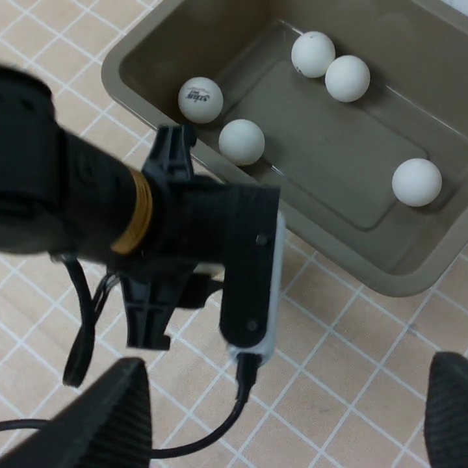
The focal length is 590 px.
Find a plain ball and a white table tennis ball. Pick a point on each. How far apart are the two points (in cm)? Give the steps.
Plain ball: pixel (242, 137), depth ≈ 50.0 cm
White table tennis ball: pixel (415, 181), depth ≈ 48.8 cm
Offset in the image plane ≈ 14.9 cm
Depth offset = 50.0 − 48.8 = 1.2 cm
Total distance = √(offset in the image plane² + depth offset²) = √(14.9² + 1.2²) = 14.9 cm
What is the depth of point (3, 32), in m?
0.587
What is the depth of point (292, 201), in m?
0.518
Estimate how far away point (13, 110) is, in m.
0.226
